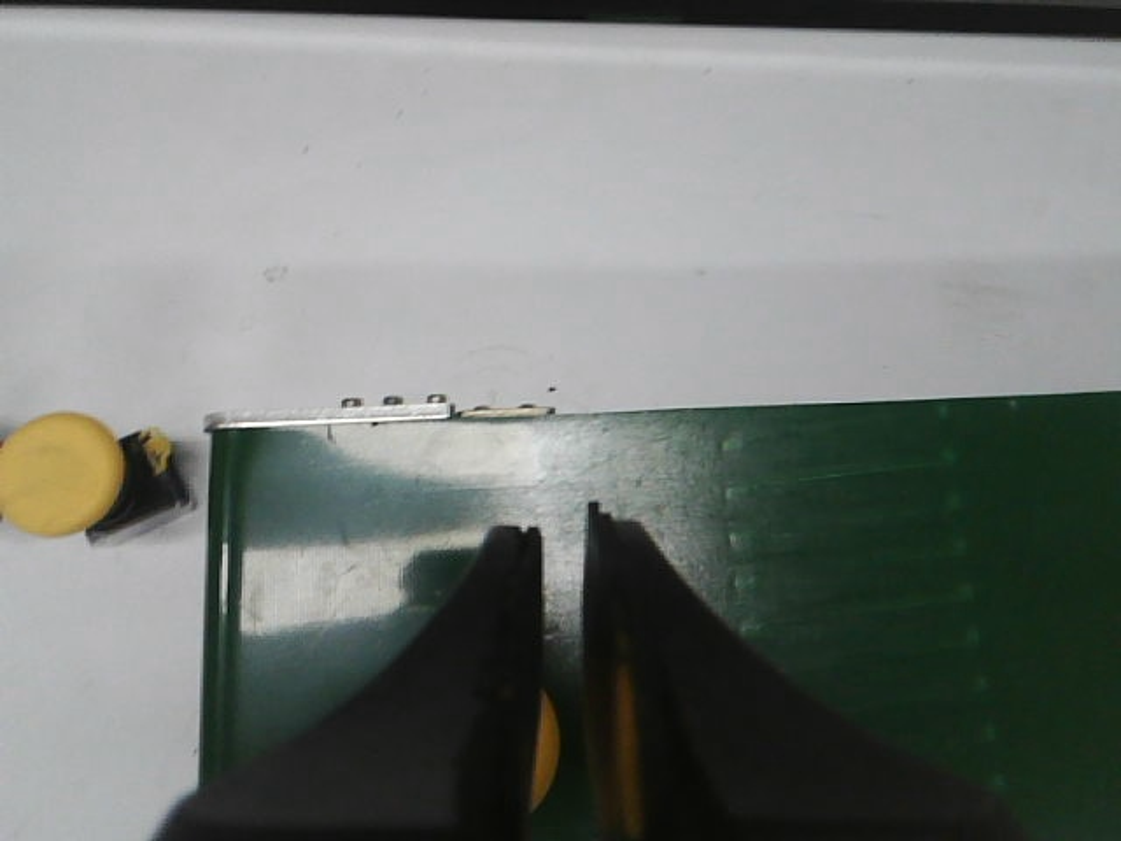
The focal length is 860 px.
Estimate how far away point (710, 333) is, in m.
0.37
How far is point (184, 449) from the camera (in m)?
0.34
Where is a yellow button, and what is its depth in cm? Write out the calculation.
Location: (63, 459)
Edge pixels: (62, 412), (62, 533)
Size in the image = 533 − 412 = 121 px
True size ≈ 3.7 cm
Distance from the camera = focal length × true size / size in the image = 860 × 3.7 / 121 = 26.3 cm
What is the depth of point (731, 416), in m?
0.29
